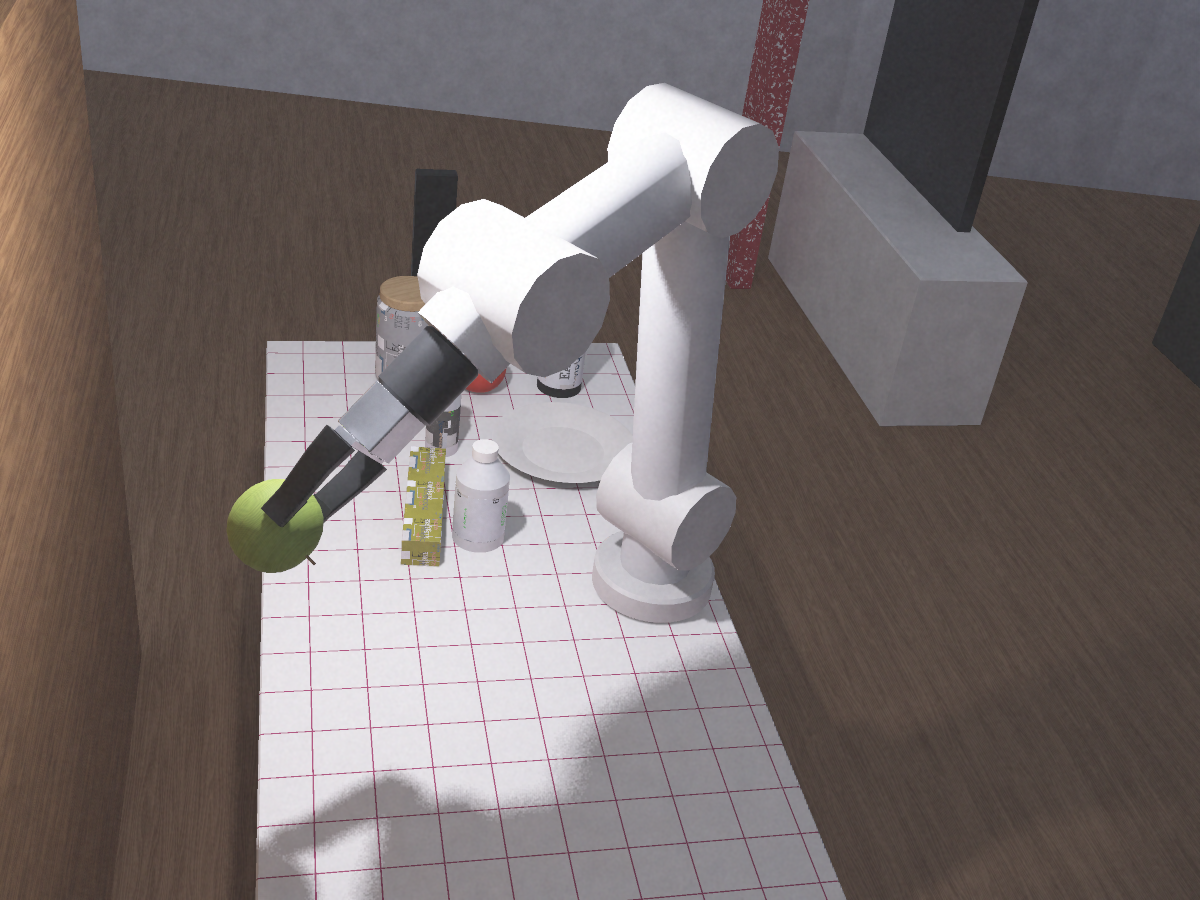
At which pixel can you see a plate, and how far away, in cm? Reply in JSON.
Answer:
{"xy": [560, 441], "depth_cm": 178.0}

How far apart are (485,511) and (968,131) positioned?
2035mm

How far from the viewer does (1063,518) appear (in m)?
2.895

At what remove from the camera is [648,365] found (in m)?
1.336

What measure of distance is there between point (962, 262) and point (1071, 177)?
1.928 meters

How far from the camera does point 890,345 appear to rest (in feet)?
10.045

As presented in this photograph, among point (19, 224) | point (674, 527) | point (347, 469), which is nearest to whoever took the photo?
point (347, 469)

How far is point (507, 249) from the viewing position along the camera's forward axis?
3.391 ft

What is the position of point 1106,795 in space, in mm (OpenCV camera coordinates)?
(853, 582, 2212)

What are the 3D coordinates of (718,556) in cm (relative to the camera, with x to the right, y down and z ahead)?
(23.8, 21.4, 263.3)

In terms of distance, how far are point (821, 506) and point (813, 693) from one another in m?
0.587

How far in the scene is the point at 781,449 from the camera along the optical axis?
2.993 meters

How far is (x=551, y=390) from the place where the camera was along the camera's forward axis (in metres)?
1.876

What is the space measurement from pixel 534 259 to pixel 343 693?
1.834 feet

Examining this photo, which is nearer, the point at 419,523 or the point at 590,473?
the point at 419,523

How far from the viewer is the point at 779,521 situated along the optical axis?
2758mm

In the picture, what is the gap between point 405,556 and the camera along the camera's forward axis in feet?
5.000

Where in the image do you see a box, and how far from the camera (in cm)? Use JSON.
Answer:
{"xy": [423, 507], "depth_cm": 156.6}

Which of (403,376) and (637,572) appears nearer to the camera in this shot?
(403,376)
